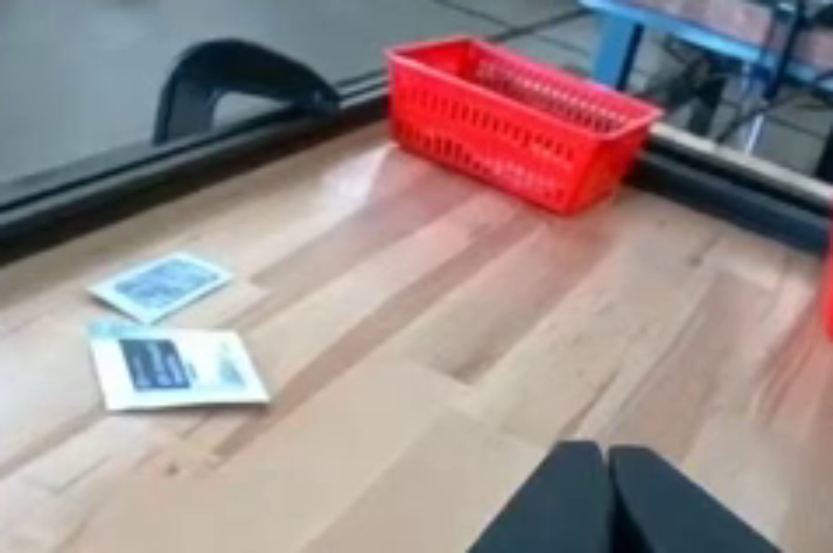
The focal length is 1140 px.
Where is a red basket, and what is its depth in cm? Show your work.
Position in the image: (495, 113)
Opposite edges: (392, 76), (627, 168)
Apparent size = sqrt((627 - 392)**2 + (168 - 76)**2) = 252 px
Real size ~ 15.1 cm
Distance = focal length * real size / apparent size = 1140 * 15.1 / 252 = 68.3 cm
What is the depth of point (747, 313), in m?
0.602
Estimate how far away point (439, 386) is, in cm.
45.3
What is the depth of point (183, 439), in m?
0.378
